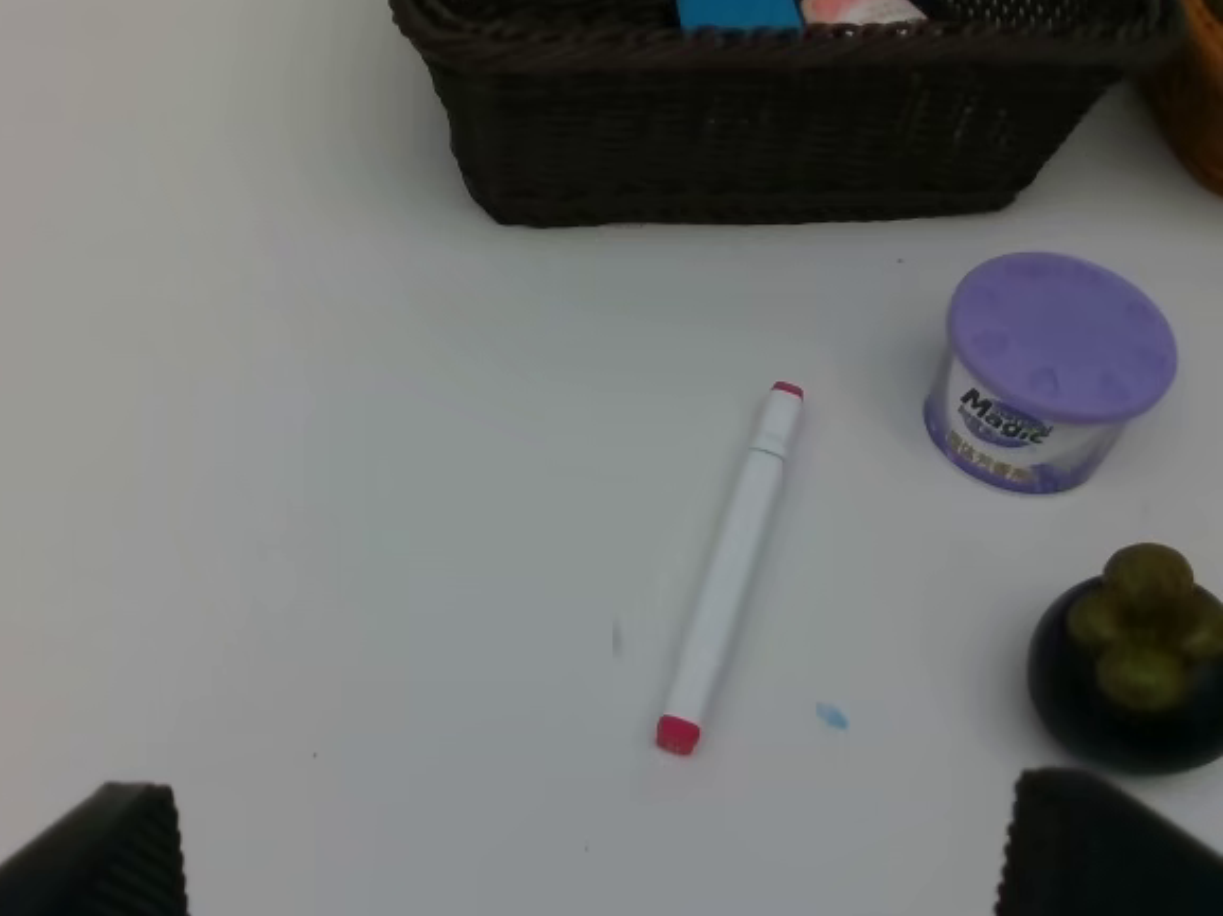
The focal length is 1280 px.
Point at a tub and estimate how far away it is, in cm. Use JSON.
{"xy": [1052, 374], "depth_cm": 44.2}
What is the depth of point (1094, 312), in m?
0.46
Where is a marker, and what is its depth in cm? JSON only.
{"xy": [730, 571], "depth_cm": 43.8}
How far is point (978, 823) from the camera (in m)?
0.40
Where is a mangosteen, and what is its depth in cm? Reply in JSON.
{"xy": [1132, 656], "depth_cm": 37.8}
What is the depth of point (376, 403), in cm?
49.3
